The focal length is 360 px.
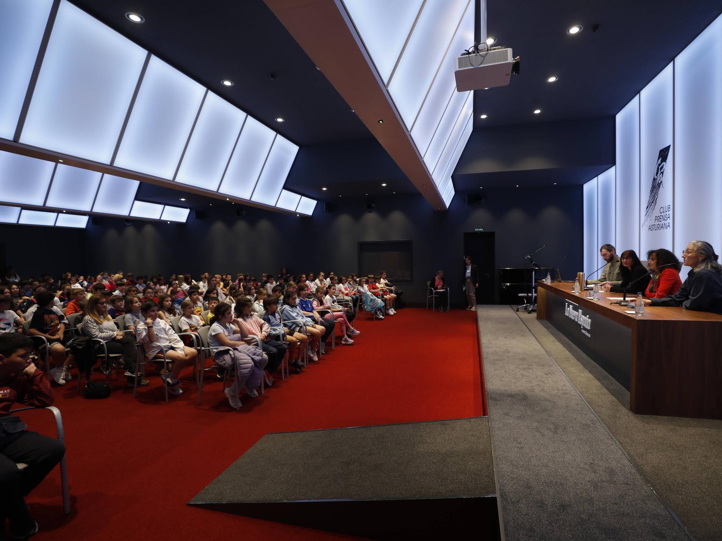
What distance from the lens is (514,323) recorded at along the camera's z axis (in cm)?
685

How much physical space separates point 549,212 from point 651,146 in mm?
4288

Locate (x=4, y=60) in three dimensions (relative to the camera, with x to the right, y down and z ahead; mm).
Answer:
(-4255, -2522, 4487)

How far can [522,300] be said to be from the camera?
1052cm

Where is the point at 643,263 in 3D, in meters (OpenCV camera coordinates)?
(4.98, -0.13, 6.08)

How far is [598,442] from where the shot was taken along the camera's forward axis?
7.42ft

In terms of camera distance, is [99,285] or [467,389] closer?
[467,389]

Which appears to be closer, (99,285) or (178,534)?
(178,534)

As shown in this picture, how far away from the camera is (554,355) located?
445cm

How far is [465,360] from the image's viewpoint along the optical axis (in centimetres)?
547

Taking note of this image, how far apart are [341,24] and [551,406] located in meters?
3.39

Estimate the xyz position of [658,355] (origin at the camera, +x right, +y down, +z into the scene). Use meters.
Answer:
(2.29, 0.65, 2.64)

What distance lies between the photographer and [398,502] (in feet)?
6.70

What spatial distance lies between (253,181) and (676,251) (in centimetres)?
899

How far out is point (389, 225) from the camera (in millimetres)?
12023

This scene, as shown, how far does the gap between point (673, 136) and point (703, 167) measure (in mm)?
1031

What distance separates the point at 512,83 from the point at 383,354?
5.40m

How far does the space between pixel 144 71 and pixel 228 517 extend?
246 inches

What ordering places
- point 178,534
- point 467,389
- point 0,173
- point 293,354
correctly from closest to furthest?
point 178,534
point 467,389
point 293,354
point 0,173

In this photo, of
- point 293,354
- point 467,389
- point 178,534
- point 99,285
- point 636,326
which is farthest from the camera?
point 99,285

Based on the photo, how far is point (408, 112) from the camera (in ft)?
15.4

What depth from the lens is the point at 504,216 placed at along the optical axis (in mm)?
10993

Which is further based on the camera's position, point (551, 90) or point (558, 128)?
point (558, 128)
